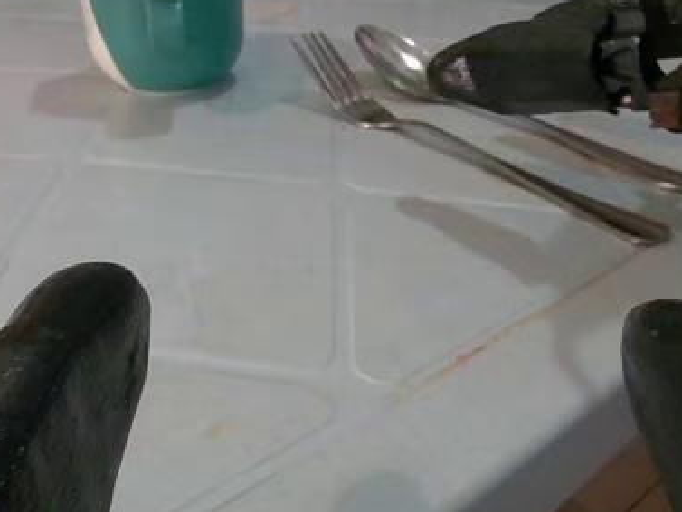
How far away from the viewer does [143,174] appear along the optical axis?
0.297 metres

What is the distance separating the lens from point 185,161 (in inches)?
12.10

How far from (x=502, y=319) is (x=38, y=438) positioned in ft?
0.574

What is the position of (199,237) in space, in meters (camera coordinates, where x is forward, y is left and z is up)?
(0.255, 0.049, 0.006)

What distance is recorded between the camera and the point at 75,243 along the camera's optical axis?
0.824 feet

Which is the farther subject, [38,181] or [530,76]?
[38,181]

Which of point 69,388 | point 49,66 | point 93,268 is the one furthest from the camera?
point 49,66

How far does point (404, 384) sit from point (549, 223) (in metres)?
0.104

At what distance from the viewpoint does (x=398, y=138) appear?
330 millimetres

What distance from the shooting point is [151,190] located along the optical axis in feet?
0.934

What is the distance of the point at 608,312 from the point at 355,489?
106mm

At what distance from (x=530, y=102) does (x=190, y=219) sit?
125mm

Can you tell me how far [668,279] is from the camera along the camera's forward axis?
243 millimetres

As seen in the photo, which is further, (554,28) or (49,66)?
(49,66)

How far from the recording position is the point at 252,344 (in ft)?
0.686

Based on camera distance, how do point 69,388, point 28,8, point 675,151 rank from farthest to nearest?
point 28,8 > point 675,151 > point 69,388

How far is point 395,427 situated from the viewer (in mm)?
184

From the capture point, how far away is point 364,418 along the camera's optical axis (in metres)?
0.186

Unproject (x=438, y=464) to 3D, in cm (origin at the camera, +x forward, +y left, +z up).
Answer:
(17.4, -2.3, -5.0)

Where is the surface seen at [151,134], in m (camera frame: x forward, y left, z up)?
(0.330, 0.085, 0.054)

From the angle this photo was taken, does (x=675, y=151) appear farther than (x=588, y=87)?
Yes

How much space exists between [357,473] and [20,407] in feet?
0.384

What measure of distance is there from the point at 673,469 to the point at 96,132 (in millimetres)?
297
